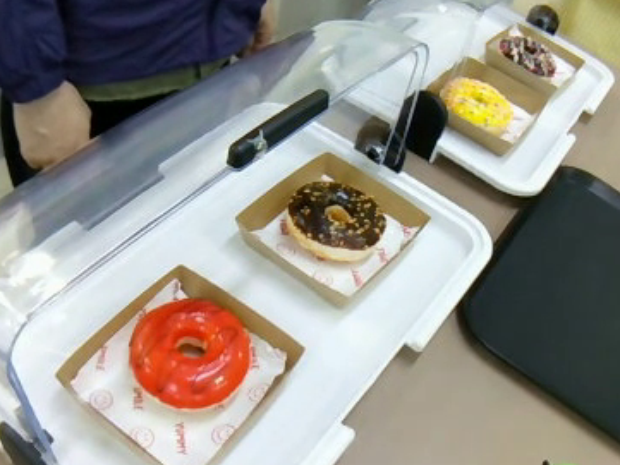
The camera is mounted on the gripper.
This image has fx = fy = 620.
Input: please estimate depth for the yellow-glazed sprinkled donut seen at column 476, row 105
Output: 0.75 metres
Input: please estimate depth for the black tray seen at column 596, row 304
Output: 0.61 metres
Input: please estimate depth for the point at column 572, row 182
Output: 0.74 metres
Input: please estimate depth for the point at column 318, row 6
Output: 1.35 metres
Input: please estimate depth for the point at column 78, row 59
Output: 0.68 metres
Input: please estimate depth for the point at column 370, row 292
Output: 0.57 metres
